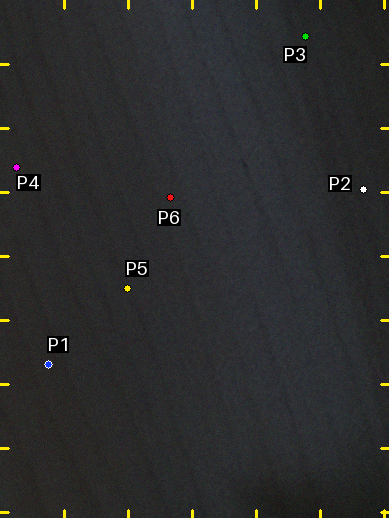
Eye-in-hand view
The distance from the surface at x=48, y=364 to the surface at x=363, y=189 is 62 millimetres.
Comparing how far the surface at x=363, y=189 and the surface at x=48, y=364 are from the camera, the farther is the surface at x=48, y=364.
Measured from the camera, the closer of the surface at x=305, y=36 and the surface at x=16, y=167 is the surface at x=305, y=36.
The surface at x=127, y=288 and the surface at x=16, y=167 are 32 millimetres apart.
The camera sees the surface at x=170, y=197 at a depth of 105 millimetres.
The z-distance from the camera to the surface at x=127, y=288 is 108 millimetres.
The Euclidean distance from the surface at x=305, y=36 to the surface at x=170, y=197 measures 32 millimetres.
